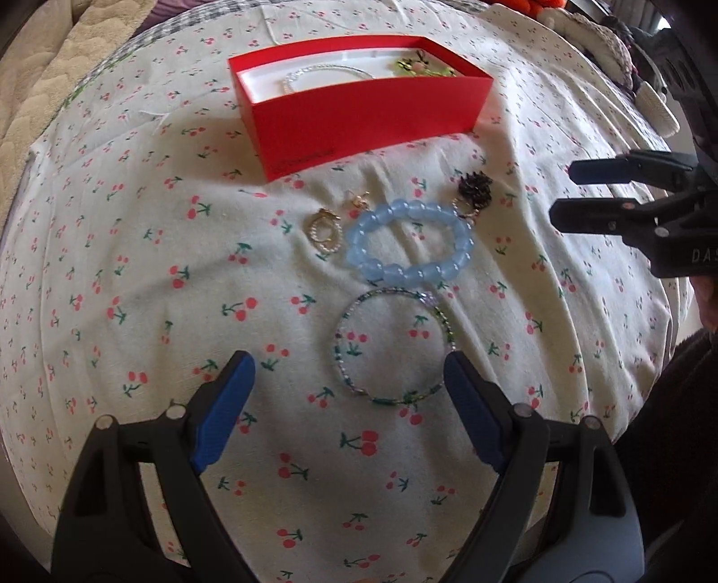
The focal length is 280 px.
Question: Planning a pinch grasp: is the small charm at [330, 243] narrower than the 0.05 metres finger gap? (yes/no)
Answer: yes

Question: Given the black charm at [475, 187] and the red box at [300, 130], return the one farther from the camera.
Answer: black charm

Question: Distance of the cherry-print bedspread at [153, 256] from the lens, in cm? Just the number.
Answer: 13.1

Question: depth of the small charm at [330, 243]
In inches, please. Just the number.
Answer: 6.0

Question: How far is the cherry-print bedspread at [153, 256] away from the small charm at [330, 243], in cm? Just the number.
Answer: 10.5

